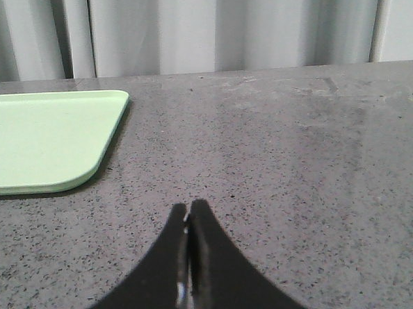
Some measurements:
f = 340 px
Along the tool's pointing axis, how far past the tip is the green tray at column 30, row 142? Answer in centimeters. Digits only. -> 26.3
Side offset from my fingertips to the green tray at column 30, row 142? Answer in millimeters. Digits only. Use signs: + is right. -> -184
